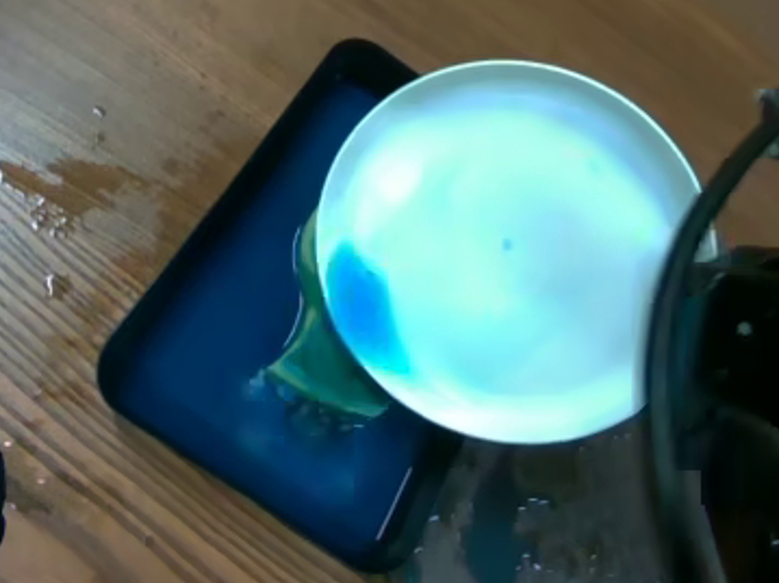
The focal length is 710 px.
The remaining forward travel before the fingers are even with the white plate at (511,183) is 22.8 centimeters.
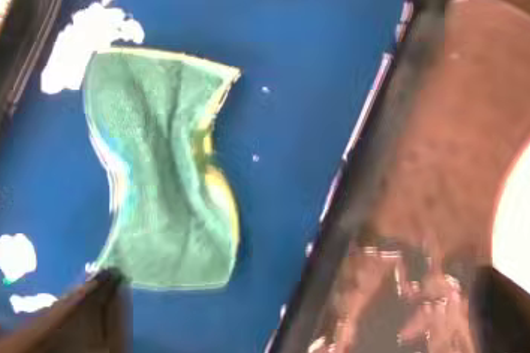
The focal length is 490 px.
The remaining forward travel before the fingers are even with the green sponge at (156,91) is 13.7 centimeters.
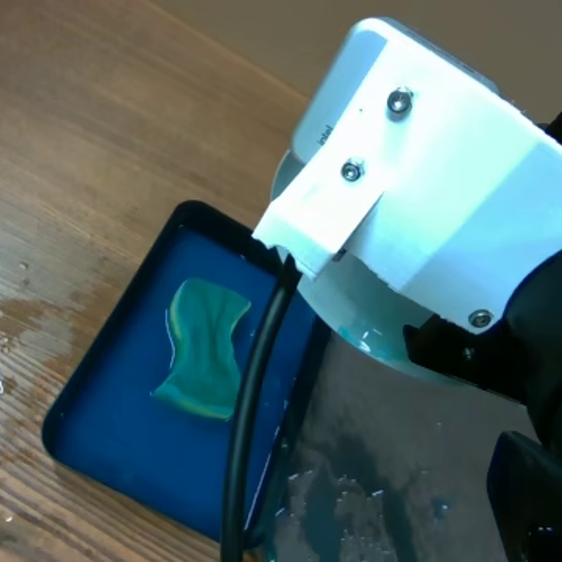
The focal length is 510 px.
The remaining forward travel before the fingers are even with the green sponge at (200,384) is 26.7 centimeters.
